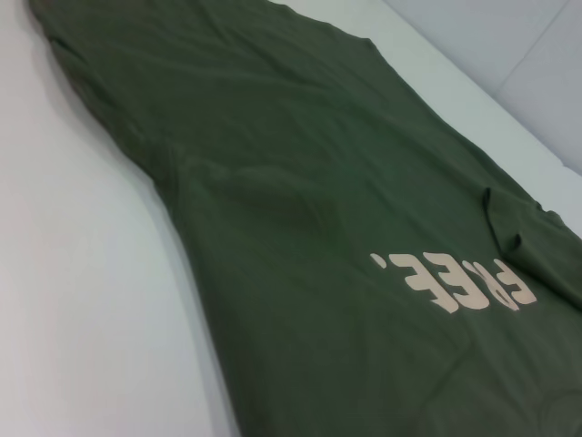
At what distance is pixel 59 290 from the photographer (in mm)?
233

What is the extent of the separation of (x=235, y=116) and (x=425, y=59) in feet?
2.178

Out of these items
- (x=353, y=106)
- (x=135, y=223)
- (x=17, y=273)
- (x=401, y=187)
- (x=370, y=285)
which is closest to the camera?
(x=17, y=273)

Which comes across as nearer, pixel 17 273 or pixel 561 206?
pixel 17 273

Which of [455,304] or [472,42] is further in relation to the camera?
[472,42]

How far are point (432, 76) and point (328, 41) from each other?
0.834 feet

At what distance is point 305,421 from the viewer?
0.776ft

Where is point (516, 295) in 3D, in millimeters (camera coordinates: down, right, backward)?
(58, 181, -438)

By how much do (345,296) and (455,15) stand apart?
0.950m

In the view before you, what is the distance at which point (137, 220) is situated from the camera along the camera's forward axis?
0.290 m

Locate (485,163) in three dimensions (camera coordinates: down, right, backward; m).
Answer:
(-0.069, 0.233, -0.651)

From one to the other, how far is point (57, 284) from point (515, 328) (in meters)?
0.309

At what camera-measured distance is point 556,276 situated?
478 mm

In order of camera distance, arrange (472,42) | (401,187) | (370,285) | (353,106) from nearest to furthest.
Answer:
1. (370,285)
2. (401,187)
3. (353,106)
4. (472,42)

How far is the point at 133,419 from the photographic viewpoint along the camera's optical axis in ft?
0.677

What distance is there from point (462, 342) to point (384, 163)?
8.23 inches

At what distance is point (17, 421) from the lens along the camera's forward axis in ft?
0.610

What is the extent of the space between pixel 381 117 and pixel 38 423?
48.5 cm

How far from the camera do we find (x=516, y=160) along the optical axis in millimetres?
776

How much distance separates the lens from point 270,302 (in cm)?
28.3

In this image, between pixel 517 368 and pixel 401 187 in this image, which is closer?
pixel 517 368

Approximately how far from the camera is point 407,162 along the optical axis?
0.540 meters

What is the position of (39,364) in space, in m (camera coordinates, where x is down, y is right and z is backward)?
(0.052, -0.090, -0.204)
